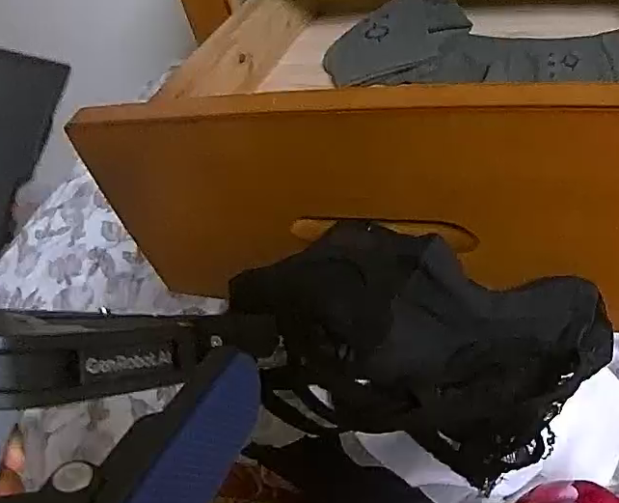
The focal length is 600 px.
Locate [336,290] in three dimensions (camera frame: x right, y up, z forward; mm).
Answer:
(11, -17, 259)

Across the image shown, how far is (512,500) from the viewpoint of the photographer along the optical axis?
0.24m

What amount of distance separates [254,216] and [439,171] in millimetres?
115

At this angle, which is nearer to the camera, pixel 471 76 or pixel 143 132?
pixel 143 132

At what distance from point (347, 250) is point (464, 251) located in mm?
57

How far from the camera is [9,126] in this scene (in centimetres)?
15.2

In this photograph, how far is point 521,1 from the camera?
1.495ft

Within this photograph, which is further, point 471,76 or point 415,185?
point 471,76

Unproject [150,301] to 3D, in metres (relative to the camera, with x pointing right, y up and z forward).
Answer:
(-0.171, -0.055, 0.617)

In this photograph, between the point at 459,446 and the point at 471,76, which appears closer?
the point at 459,446

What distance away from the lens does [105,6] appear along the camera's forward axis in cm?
106.4

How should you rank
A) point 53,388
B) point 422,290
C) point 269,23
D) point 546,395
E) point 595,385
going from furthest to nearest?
point 269,23 → point 595,385 → point 422,290 → point 546,395 → point 53,388

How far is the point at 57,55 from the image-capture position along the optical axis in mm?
1234

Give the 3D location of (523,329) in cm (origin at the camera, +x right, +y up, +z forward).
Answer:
(9.2, -3.6, 24.7)

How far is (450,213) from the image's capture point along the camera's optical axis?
262 millimetres

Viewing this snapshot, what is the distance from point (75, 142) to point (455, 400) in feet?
0.85

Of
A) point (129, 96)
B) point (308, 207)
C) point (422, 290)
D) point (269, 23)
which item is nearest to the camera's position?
point (422, 290)

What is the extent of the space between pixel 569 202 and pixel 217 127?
166mm

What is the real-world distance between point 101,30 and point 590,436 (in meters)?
1.13

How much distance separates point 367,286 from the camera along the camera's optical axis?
257mm

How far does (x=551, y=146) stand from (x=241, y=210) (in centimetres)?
17.1

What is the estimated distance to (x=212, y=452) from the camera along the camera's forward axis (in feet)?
0.35

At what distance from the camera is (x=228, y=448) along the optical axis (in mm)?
110
